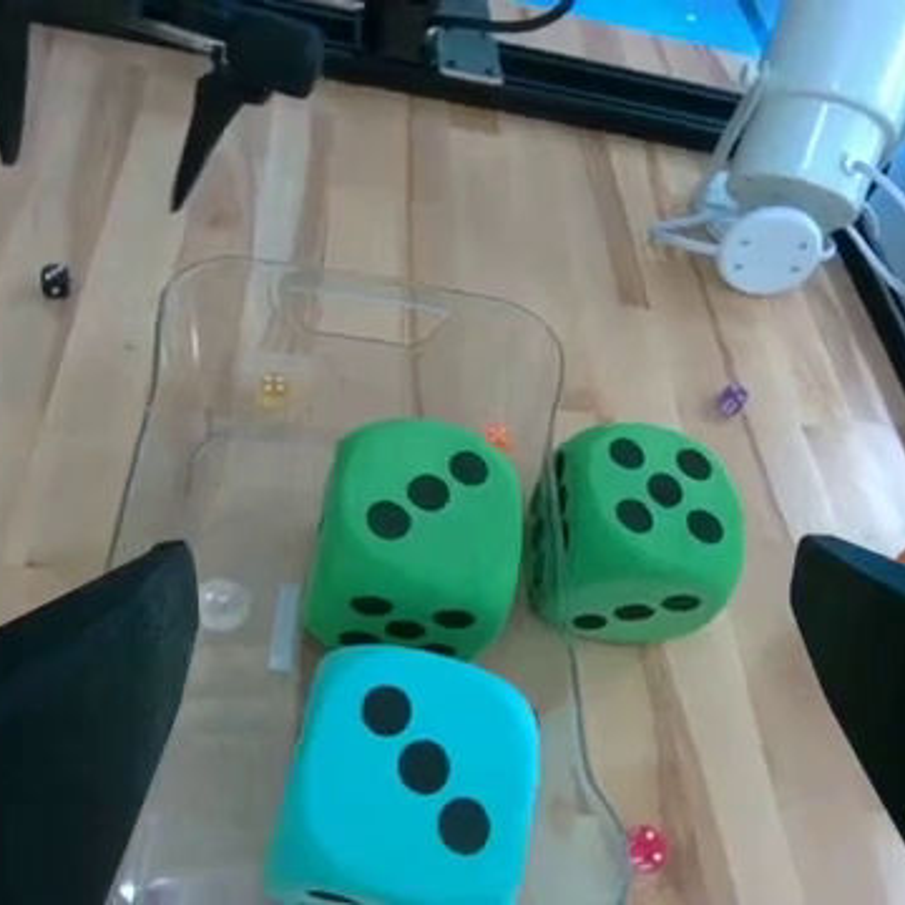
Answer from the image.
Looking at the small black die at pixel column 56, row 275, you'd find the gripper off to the right in this shot.
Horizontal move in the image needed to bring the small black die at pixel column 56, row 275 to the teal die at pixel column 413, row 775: right.
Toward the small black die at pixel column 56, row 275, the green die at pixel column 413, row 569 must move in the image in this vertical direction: up.
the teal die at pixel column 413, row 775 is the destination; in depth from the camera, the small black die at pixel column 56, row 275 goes closer
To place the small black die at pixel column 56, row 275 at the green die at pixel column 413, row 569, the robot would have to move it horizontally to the right in the image.
